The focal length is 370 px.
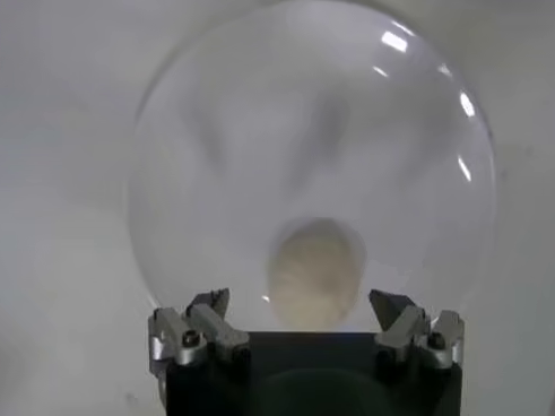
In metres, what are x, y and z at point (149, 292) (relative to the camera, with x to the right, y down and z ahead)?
(-0.107, 0.071, 0.312)

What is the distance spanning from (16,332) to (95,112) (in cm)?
19.2

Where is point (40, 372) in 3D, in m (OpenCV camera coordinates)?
(-0.199, 0.137, 0.309)

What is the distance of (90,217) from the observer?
0.998 feet

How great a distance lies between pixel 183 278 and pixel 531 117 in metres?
0.35

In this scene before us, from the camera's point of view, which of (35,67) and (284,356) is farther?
(35,67)

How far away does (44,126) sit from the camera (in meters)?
0.29

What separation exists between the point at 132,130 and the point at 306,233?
0.551 feet

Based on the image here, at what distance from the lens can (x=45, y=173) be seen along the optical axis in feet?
0.98

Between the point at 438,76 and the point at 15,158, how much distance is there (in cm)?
34.7

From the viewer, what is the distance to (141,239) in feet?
1.00

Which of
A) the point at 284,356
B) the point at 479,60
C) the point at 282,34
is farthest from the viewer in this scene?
the point at 479,60

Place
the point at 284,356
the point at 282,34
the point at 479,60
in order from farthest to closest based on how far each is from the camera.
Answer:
1. the point at 479,60
2. the point at 282,34
3. the point at 284,356

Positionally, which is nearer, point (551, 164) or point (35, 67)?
point (35, 67)

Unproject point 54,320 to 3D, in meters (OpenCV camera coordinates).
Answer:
(-0.185, 0.093, 0.307)

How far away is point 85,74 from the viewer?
0.29m

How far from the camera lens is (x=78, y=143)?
29.9 centimetres

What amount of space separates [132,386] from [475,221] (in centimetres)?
33.3

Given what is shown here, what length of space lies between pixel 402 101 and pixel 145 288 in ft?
0.88

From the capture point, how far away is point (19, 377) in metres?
0.31

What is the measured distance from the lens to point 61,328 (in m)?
0.31

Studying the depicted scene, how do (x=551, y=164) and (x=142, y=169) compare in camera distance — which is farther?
(x=551, y=164)

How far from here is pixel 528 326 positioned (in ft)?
1.18
